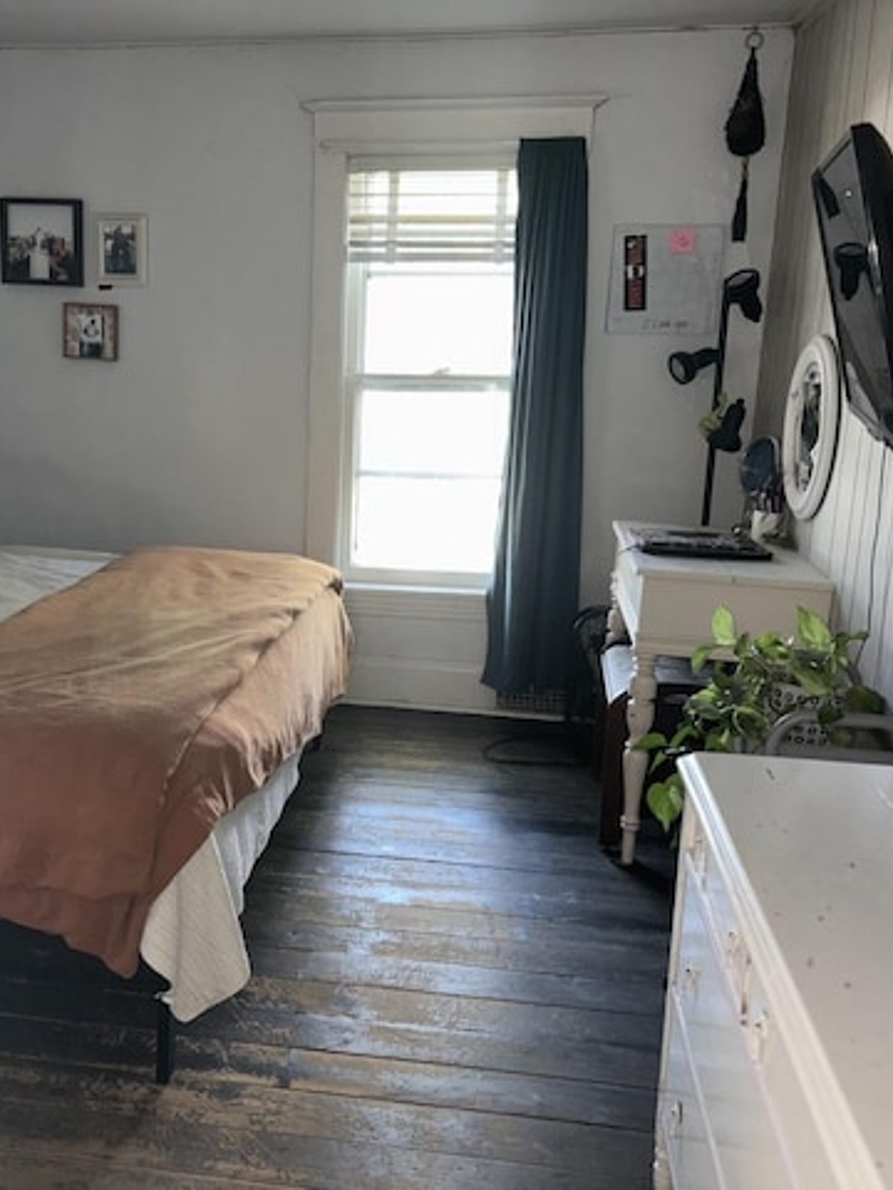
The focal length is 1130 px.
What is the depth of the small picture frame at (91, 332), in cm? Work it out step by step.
Edge pixels: (91, 303), (91, 361)
Actual size ≈ 22.1 cm
Size in the image = 361 - 303 = 58 px
Distance from the camera = focal length · actual size / size in the image = 1130 · 22.1 / 58 = 430.6 cm
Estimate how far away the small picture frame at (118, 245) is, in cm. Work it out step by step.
Edge pixels: (121, 213), (121, 285)
Actual size ≈ 26.9 cm
Size in the image = 285 - 213 = 72 px
Distance from the camera = focal length · actual size / size in the image = 1130 · 26.9 / 72 = 422.2 cm
